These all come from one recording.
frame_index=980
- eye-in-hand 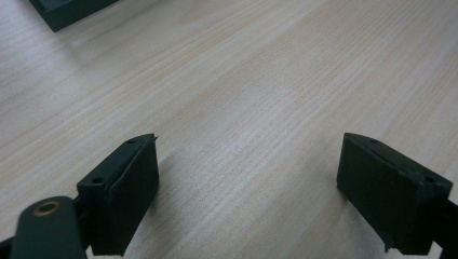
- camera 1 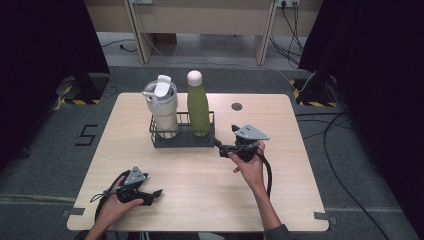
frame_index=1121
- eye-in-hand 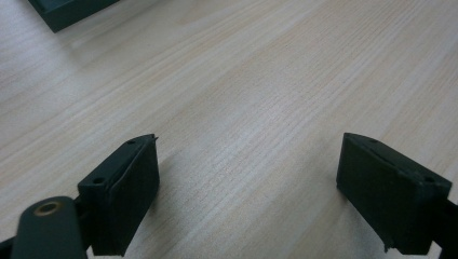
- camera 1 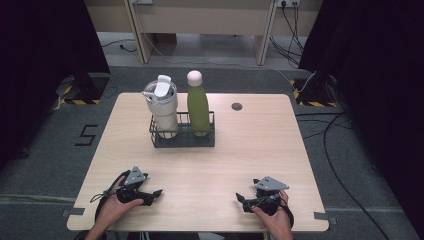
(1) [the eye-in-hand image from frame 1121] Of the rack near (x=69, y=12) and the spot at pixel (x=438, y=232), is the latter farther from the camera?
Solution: No
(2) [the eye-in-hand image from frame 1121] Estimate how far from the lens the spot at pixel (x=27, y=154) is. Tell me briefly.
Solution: 11 cm from the camera.
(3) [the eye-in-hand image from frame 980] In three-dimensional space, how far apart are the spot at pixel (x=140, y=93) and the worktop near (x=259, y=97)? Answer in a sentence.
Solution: I'd say 6 cm.
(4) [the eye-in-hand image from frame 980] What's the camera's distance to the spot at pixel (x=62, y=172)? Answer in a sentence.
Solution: Its depth is about 11 cm.
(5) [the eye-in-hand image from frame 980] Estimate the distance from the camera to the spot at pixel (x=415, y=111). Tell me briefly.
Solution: Maybe 12 cm.
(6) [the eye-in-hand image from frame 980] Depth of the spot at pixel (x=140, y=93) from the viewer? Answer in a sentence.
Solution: I'd say 13 cm.
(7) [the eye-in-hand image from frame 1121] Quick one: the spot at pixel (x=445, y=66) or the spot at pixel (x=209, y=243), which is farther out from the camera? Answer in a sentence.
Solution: The farther one is the spot at pixel (x=445, y=66).
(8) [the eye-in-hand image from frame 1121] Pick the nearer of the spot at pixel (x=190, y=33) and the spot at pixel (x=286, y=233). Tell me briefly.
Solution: The spot at pixel (x=286, y=233).
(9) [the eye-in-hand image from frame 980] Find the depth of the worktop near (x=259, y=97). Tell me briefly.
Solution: Estimated at 13 cm.
